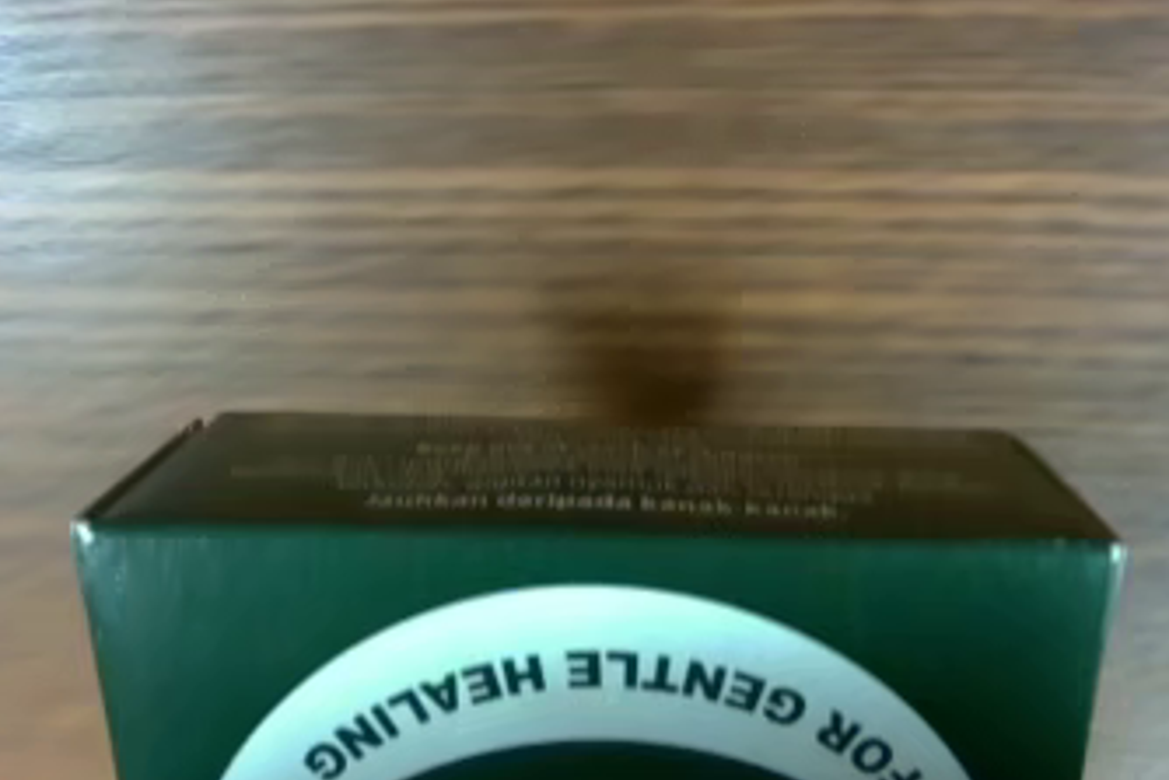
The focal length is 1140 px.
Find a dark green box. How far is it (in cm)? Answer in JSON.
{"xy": [596, 701], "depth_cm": 7.1}
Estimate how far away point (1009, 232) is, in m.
0.12
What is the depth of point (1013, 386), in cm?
12.3
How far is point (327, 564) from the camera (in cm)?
6.9
